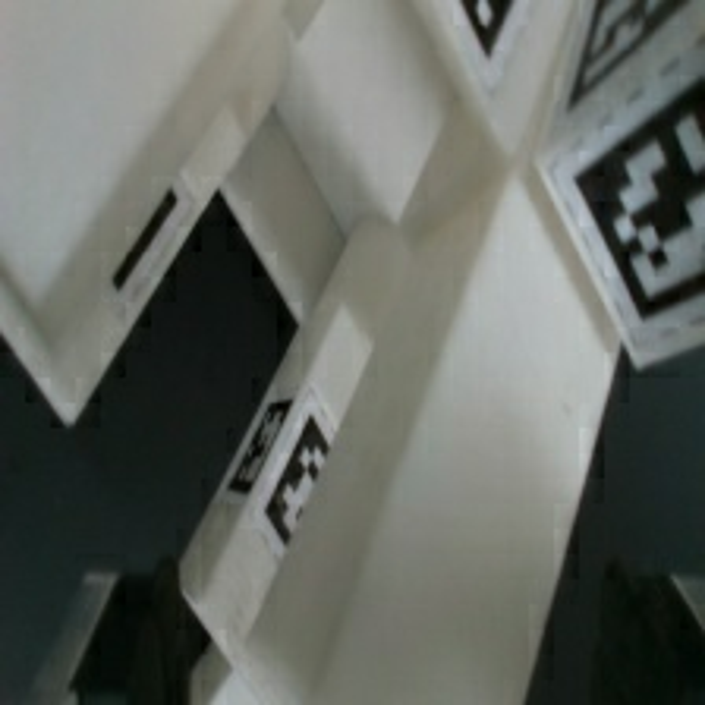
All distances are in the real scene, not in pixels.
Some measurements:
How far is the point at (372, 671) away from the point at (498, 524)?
28 millimeters
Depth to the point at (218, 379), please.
189 millimeters
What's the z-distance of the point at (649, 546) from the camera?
213 millimeters
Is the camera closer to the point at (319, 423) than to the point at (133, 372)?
Yep
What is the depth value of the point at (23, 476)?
189 millimeters
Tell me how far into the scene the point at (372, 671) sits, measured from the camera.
77 millimeters
